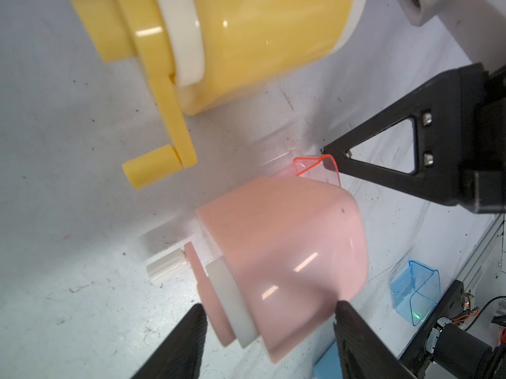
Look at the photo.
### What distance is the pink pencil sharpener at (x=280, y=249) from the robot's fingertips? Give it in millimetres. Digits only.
37

